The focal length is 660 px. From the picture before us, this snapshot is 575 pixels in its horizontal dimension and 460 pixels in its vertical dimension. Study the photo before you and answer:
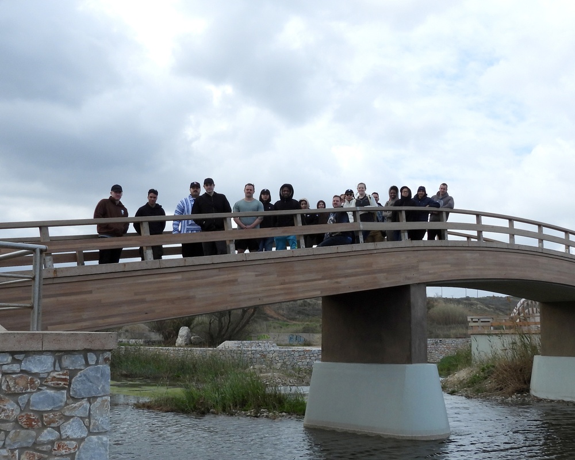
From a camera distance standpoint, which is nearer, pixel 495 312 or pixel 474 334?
pixel 474 334

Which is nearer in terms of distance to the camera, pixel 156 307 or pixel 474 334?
pixel 156 307

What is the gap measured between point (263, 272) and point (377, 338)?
3.88 metres

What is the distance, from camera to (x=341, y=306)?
49.4 ft

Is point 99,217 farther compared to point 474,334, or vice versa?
point 474,334

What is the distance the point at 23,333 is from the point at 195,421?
1015cm

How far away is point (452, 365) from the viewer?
1115 inches

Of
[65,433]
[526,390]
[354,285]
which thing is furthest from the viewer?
[526,390]

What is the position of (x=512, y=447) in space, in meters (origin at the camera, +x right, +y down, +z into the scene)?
(4.24, 4.10, 12.41)

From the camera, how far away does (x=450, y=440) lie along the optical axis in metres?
13.0

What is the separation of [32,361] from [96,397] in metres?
0.73

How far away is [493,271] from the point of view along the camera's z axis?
52.1 feet

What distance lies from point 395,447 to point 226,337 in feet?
89.4

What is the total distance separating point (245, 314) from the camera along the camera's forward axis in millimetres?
37906

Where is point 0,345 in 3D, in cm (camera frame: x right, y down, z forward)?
(-259, 104, 594)

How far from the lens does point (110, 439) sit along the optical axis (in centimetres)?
1328

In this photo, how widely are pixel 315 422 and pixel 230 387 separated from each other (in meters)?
3.20

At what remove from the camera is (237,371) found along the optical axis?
18359mm

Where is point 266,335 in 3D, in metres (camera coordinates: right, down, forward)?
(-1.35, 6.81, 42.50)

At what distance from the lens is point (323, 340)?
15.2m

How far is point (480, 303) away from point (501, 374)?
59701 mm

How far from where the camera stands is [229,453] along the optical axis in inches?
456

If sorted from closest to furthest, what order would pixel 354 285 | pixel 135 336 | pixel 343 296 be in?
1. pixel 354 285
2. pixel 343 296
3. pixel 135 336
